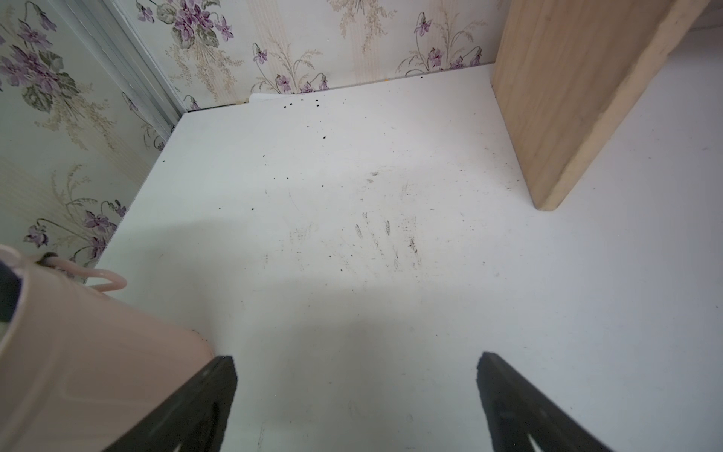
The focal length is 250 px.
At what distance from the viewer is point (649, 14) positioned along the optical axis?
113mm

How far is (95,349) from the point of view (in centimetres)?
10.3

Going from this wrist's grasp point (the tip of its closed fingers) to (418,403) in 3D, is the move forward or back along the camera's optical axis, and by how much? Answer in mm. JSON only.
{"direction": "forward", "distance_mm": 52}

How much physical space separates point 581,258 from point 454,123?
0.568 ft

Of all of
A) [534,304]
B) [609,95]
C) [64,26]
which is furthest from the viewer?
[64,26]

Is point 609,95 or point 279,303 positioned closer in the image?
point 609,95

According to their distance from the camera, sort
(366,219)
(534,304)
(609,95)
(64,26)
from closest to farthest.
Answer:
(609,95)
(534,304)
(366,219)
(64,26)

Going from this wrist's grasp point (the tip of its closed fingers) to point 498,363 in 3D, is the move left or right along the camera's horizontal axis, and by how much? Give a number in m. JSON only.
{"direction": "right", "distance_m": 0.048}

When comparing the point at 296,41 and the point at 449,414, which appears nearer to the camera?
the point at 449,414

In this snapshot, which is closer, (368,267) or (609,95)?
(609,95)

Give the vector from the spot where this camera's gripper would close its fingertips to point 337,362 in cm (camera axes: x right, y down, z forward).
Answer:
(-1.3, 3.5, 7.0)

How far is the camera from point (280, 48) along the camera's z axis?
36.4 centimetres

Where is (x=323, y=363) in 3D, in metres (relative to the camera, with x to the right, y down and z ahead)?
(-0.022, 0.086, 0.166)

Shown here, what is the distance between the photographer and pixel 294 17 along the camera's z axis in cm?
33.8

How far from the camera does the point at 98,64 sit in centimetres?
31.7

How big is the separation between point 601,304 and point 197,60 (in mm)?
508

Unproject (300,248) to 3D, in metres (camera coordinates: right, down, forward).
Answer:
(-0.049, 0.021, 0.219)

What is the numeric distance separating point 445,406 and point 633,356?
11.2cm

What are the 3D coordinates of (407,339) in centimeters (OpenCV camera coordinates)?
(3.3, 7.2, 16.8)

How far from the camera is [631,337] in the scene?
0.495 ft

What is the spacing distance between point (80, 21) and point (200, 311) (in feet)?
1.18

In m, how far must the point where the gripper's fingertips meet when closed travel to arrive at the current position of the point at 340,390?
0.08

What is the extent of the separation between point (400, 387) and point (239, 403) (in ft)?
0.33

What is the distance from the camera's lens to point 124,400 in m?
0.11

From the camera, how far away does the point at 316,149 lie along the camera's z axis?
29.5cm

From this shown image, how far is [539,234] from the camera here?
196 millimetres

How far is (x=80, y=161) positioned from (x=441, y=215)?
1.323 feet
